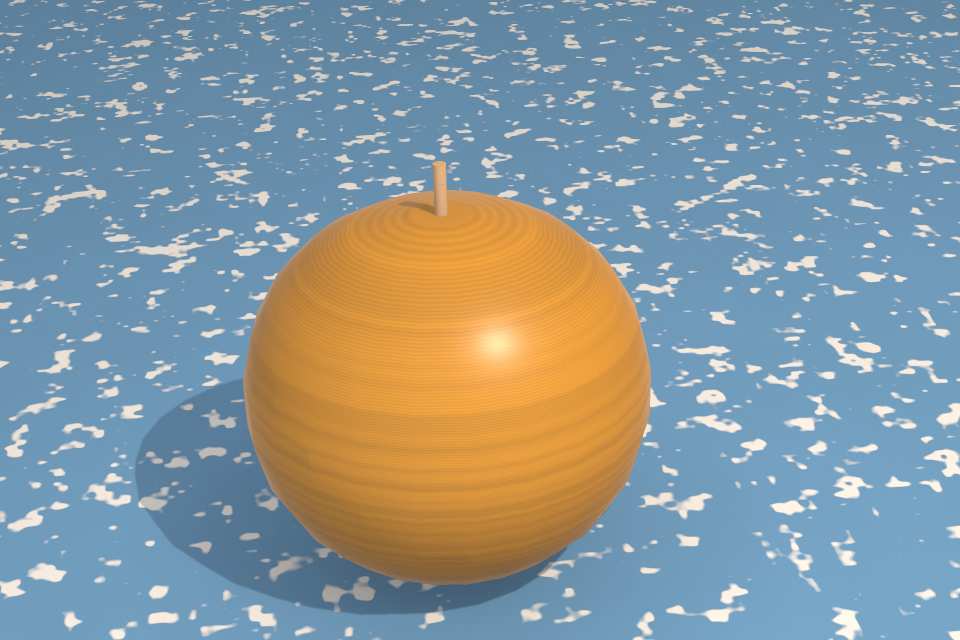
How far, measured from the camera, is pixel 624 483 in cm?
32.9

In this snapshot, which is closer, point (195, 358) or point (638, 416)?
point (638, 416)

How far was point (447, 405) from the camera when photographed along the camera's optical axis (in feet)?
0.977

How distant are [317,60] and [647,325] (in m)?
0.244

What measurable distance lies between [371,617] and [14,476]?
0.099 metres

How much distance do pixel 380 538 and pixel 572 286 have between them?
0.191 feet

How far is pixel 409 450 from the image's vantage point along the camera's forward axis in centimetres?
29.9

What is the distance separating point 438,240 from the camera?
312 mm

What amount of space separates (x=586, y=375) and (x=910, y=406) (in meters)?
0.123

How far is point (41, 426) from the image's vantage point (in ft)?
1.313

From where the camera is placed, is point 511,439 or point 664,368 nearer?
point 511,439

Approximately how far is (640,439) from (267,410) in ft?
0.234

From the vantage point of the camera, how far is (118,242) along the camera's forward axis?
0.493m

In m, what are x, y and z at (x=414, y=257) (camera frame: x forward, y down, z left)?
(0.308, -0.011, 0.012)

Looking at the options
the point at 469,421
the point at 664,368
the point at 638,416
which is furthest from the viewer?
the point at 664,368

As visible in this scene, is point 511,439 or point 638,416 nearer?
point 511,439

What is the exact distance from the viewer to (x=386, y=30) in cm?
66.6

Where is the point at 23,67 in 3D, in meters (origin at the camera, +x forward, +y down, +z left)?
(0.637, -0.095, 0.171)

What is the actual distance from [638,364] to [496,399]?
0.036 meters

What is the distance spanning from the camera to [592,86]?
0.602m

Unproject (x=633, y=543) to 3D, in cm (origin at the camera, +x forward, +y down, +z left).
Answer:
(35.1, 4.6, -3.2)

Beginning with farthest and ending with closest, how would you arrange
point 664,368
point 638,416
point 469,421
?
point 664,368
point 638,416
point 469,421

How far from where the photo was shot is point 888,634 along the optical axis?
0.323m
